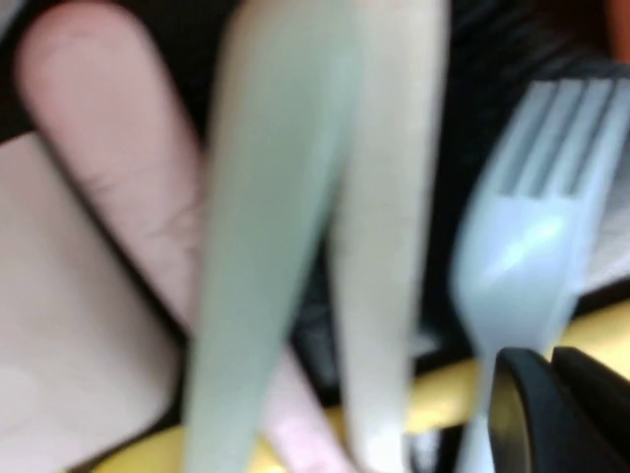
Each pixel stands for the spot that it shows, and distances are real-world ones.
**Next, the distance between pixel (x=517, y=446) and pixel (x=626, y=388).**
Roughly 19 mm

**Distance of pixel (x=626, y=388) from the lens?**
Roughly 93 mm

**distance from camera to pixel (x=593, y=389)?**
Roughly 95 mm

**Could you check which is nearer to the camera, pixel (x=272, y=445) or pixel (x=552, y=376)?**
Pixel (x=552, y=376)

